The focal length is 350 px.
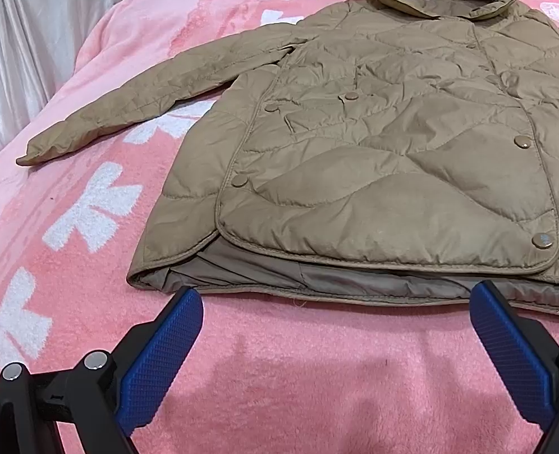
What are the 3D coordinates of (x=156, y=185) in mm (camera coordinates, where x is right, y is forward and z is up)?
(-114, 303, 35)

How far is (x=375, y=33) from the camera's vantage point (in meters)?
0.41

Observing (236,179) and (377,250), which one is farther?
(236,179)

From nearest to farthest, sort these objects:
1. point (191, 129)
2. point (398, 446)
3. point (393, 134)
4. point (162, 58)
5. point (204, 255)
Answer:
point (398, 446)
point (204, 255)
point (393, 134)
point (191, 129)
point (162, 58)

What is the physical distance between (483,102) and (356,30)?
0.874 feet

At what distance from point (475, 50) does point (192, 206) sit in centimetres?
38.6

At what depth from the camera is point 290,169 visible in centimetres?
25.0

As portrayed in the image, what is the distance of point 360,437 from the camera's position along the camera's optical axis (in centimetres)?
15.0

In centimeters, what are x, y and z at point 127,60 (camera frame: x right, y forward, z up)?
(-30.3, 56.1, 30.2)

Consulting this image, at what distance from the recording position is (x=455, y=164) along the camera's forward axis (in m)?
0.20

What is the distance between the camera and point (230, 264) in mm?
210

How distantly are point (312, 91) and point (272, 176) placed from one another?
125mm

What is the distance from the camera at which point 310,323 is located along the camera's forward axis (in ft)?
0.65

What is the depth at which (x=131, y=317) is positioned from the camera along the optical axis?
0.22m

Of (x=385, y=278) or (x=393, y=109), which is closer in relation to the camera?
(x=385, y=278)

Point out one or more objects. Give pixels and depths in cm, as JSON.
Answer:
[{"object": "pink blanket", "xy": [334, 412], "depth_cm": 16.1}, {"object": "tan quilted jacket", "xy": [424, 159], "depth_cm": 20.9}]

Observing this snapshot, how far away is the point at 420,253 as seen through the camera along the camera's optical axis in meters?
0.17

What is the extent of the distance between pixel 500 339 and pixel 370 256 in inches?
3.75
